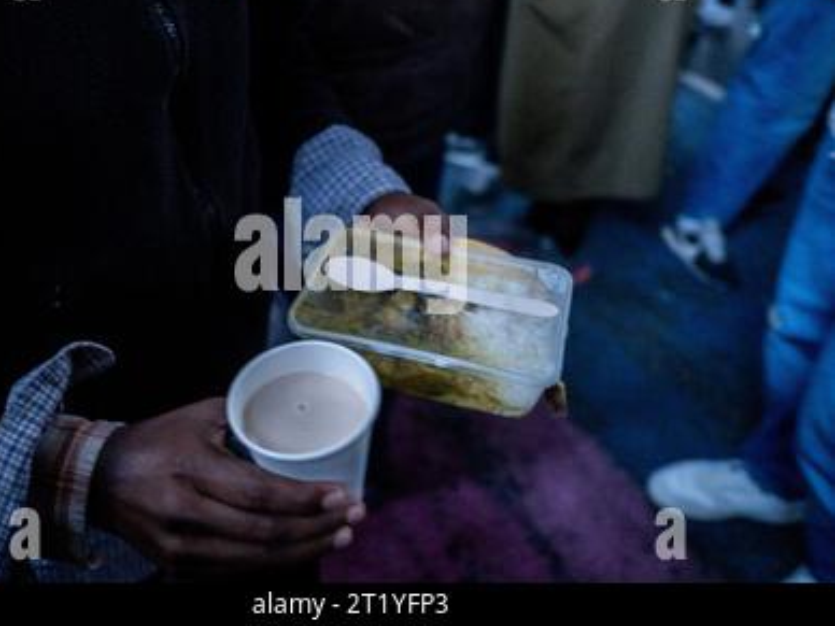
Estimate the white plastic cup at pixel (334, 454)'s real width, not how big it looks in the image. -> 9.5 centimetres
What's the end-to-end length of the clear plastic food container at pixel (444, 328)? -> 17.4 centimetres
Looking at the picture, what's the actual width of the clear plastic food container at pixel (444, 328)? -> 10.4 centimetres
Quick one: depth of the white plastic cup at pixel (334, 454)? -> 57.5 centimetres
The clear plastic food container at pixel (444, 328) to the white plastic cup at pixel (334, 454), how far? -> 11.6 centimetres
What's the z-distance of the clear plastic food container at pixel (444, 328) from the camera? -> 63.3 centimetres
